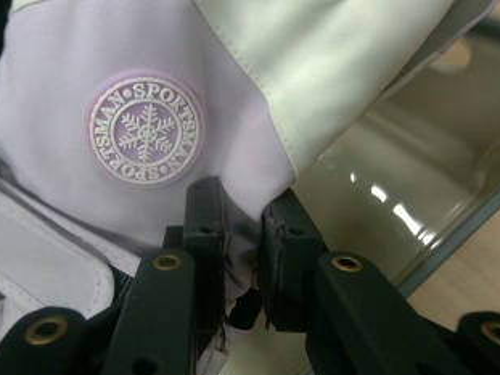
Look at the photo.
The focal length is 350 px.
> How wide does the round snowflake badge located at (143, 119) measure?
Roughly 2.8 cm
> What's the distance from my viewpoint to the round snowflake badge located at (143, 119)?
Roughly 8.7 cm
